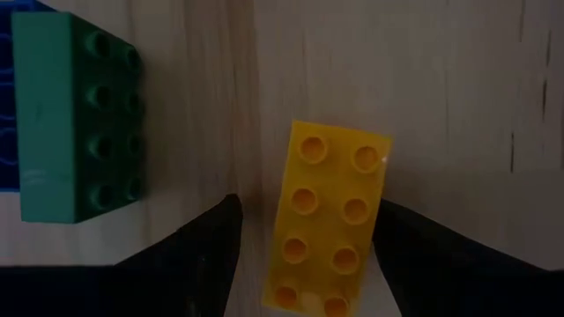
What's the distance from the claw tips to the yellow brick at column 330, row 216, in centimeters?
2.9
